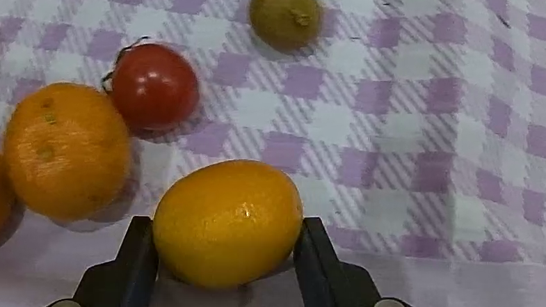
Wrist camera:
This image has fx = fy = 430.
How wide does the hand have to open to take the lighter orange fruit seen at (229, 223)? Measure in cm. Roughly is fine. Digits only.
4
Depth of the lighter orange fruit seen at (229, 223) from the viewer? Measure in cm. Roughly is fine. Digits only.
10
